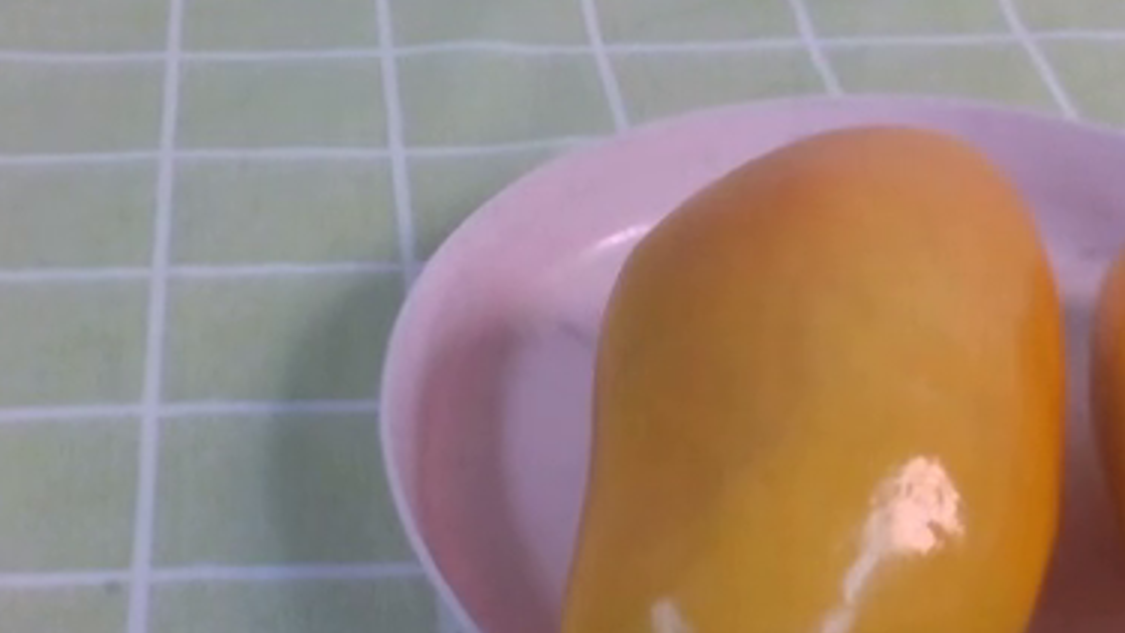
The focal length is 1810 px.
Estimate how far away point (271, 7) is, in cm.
43.4
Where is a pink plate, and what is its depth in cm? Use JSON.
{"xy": [493, 346], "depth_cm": 32.8}
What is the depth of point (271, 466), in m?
0.315
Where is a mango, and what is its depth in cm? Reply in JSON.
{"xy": [826, 484], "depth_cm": 23.0}
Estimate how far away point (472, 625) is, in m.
0.260
